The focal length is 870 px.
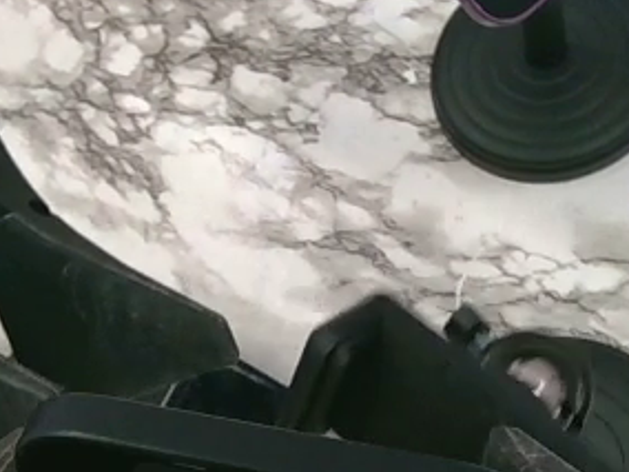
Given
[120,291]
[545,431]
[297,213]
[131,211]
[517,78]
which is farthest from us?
[131,211]

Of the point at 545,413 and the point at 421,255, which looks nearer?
the point at 545,413

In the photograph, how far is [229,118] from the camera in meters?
0.479

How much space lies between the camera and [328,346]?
16.8 centimetres

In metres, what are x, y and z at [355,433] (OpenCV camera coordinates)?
(0.009, 0.041, 0.179)

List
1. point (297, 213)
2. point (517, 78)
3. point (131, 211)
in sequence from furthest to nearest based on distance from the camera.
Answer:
point (131, 211) > point (297, 213) > point (517, 78)

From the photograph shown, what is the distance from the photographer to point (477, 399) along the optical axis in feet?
0.535

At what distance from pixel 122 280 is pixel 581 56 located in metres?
0.262

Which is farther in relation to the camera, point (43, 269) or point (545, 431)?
point (43, 269)

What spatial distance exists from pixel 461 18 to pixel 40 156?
24.9cm

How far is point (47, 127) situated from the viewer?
51.7 centimetres

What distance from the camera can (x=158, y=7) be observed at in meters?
0.521

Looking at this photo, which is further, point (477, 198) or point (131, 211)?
point (131, 211)

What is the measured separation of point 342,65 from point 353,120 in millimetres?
34

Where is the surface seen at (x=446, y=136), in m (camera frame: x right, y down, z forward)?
(0.064, -0.048, 0.433)

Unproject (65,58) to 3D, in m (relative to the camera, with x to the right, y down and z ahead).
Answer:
(-0.149, -0.104, 0.531)

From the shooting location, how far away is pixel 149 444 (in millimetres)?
104

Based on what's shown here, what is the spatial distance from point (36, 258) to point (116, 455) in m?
0.154

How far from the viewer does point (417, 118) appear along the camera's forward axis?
0.444m

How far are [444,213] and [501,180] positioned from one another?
0.031m

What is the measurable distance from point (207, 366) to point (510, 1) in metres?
0.132

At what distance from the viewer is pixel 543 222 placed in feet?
1.327

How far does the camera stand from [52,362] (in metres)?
0.249
